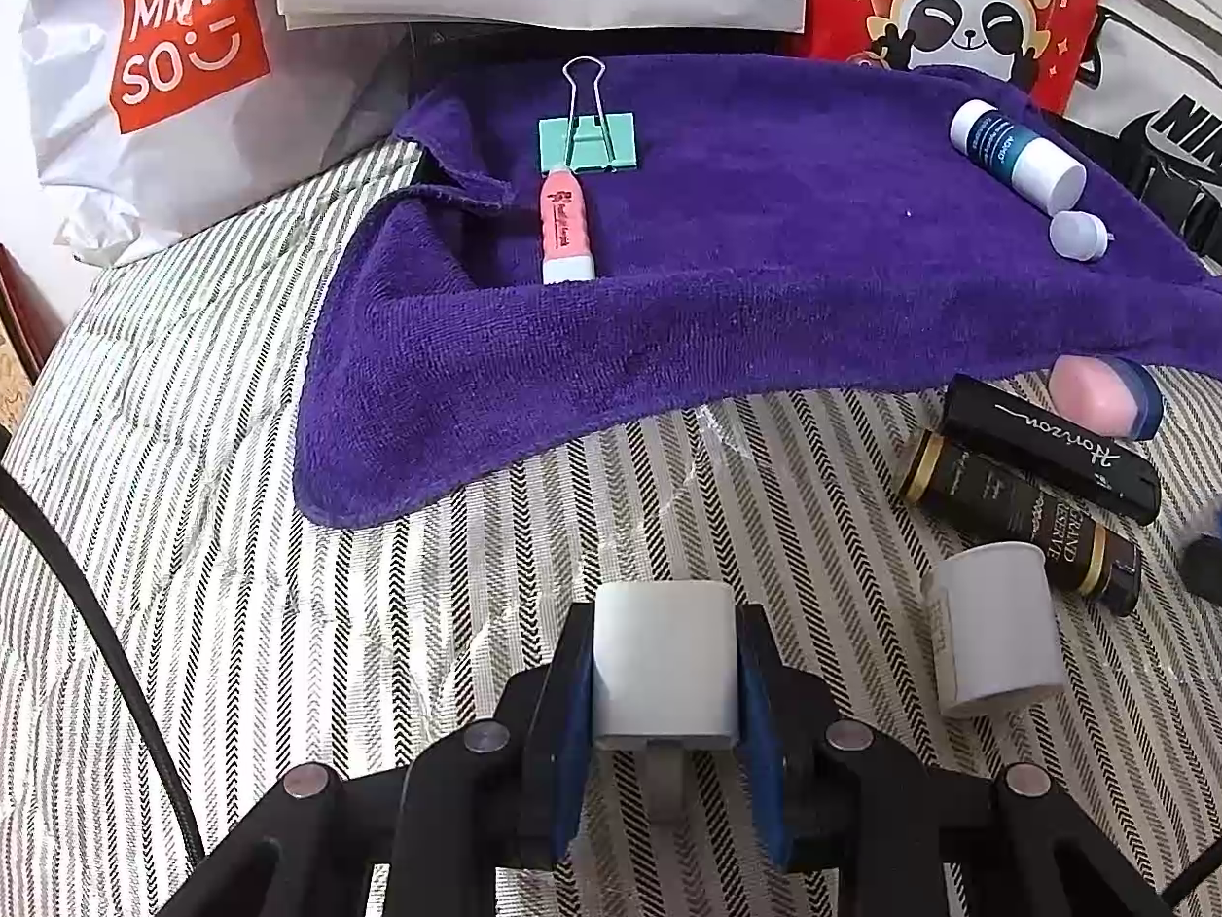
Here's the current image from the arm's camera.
Is the purple towel at (801, 229) less or more of a hazard to an arm working on the left side of the view than to one on the right?
less
Moving straight at a fixed speed, which of the white block at (665, 650) or the pink pen at (568, 260) would take the camera fewer seconds to touch?
the white block
If the camera faces along -z, as in OpenGL, which would have the larger z coordinate, the pink pen at (568, 260) or the white block at (665, 650)?
the white block
Would swinging the camera right bring the purple towel at (801, 229) closer to the middle of the image?
yes
